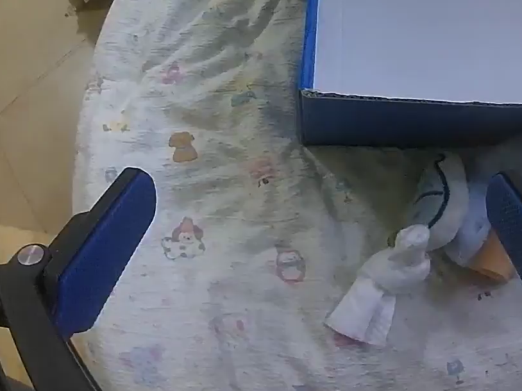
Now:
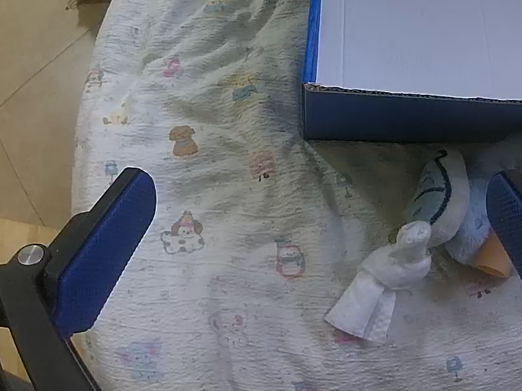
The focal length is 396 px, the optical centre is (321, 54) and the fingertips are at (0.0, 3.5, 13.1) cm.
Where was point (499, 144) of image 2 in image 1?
[497, 147]
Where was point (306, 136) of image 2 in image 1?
[305, 141]
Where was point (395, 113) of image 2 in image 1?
[393, 118]
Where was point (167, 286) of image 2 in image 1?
[169, 291]
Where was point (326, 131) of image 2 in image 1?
[325, 136]
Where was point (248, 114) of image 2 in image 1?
[247, 120]
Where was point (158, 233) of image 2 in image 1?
[158, 239]
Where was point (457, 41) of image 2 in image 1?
[458, 46]
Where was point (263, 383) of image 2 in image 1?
[265, 387]
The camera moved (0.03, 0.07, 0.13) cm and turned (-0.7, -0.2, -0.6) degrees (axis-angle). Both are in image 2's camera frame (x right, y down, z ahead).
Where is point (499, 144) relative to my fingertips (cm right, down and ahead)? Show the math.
Same point in image 1: (497, 147)
Lens distortion: too large to triangulate
Estimated depth: about 23.2 cm
Right of the camera: about 11.5 cm
Down from the camera: about 5.8 cm
Offset = (right, down, depth) - fingertips = (11.5, 5.8, 23.2) - (0.0, 3.5, 13.1) = (11.5, 2.3, 10.1) cm
Would closing now pinch that exact spot? no
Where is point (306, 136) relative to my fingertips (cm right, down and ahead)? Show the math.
Same point in image 1: (305, 141)
Lens distortion: small
With the camera's turn undone = (305, 141) rotated by (0.7, 0.2, 0.6) degrees = (306, 136)
Shift in x = 306 - 306 = 0 px, too small to triangulate
Estimated depth: about 26.9 cm
Right of the camera = (x - centre x) * depth / focal length = (306 - 321) * 26.9 / 396 = -1.0 cm
Down from the camera = (y - centre y) * depth / focal length = (136 - 54) * 26.9 / 396 = 5.6 cm
Offset = (right, down, depth) - fingertips = (-1.0, 5.6, 26.9) - (0.0, 3.5, 13.1) = (-1.0, 2.1, 13.8) cm
Would closing now pinch that exact spot? no
